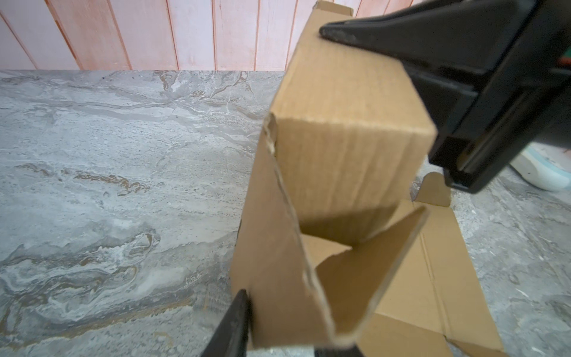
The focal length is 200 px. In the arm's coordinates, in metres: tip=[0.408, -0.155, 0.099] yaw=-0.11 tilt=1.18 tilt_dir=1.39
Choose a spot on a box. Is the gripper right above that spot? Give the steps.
Box: pixel (348, 135)
Going straight down, the gripper lands at: (259, 328)
Offset right in the image: about 0.008 m
Offset up in the image: about 0.025 m
Image right, in the arm's axes = (cos(yaw), sin(yaw)) = (cos(-0.11), sin(-0.11)) = (0.994, -0.110)
Image up, in the arm's axes = (-sin(yaw), cos(yaw)) = (0.110, 0.994)
Move = offset right * image right + offset up * image up = 0.008 * (0.994, -0.110) + 0.025 * (0.110, 0.994) = (0.011, 0.024) m
Target = tip + move = (0.408, -0.155) + (0.011, 0.024) = (0.419, -0.131) m
Length of the move = sqrt(0.011^2 + 0.024^2) = 0.026 m
Lined up (within 0.02 m)? 0.026 >= 0.02, so no
